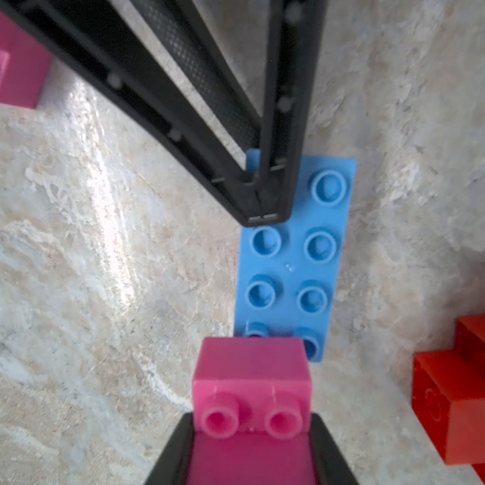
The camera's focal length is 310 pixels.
[request] Tell me if the square pink plastic brick at x=251, y=381 would slide into a 0.8 in opening without touching the sides. Write 1 for yes and 0 for no.
[reply] 0
